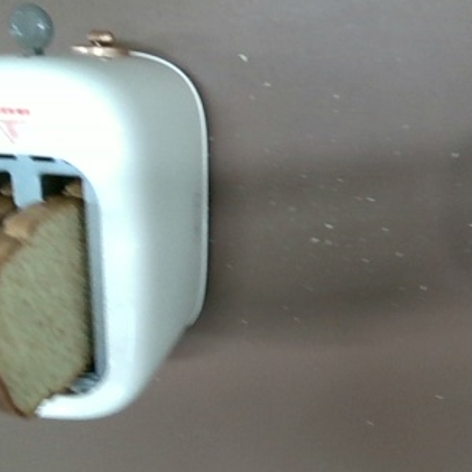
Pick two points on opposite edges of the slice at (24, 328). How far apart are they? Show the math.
Real size ≈ 10.9 cm
Endpoints: (17, 212), (30, 414)
Size in the image = √((30 − 17)² + (414 − 212)²) = 202 px
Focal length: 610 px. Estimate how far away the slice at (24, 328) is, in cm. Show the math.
Distance = focal length × real size ÷ size in the image = 610 × 10.9 ÷ 202 = 32.9 cm
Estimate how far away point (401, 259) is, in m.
0.508
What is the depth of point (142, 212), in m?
0.350
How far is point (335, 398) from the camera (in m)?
0.555
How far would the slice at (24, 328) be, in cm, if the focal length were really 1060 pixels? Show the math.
Distance = focal length × real size ÷ size in the image = 1060 × 10.9 ÷ 202 = 57.2 cm
